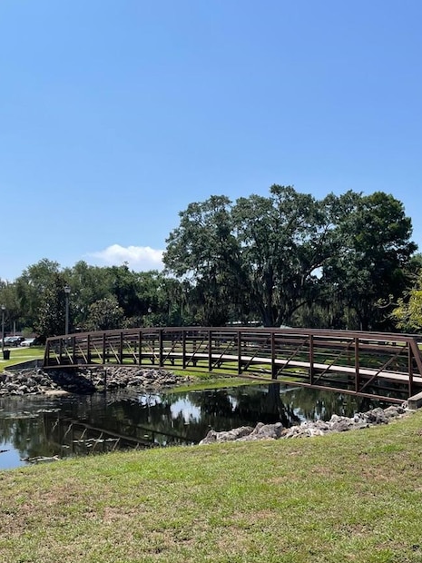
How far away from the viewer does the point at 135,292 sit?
66.0 meters

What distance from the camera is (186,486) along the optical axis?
223 inches

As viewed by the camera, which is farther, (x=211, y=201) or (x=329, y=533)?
(x=211, y=201)

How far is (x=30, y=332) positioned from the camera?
76.9 m

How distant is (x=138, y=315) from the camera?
65.5 metres

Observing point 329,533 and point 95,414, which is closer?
point 329,533

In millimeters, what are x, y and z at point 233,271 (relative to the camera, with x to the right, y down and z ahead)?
(1857, -834, 40281)

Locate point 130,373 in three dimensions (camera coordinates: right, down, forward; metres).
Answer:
(-5.18, 5.92, 31.27)

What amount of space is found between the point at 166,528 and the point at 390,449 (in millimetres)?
4018

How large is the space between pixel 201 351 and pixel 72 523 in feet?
65.7

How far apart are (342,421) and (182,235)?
98.0 feet

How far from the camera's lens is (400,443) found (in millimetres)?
7341

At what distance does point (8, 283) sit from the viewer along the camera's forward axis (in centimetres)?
6389

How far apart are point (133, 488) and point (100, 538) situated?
61.9 inches

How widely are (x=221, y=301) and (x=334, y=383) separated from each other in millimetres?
16371

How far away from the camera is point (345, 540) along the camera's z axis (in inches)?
160

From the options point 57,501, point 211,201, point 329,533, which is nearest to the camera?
point 329,533

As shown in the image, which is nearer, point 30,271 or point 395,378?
point 395,378

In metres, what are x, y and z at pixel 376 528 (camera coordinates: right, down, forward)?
(1.48, 2.21, 4.34)

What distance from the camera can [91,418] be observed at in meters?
19.7

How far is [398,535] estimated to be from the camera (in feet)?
13.7

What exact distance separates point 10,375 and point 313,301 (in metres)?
24.9

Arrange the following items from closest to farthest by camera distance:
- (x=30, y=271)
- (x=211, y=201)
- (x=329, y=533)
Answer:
1. (x=329, y=533)
2. (x=211, y=201)
3. (x=30, y=271)
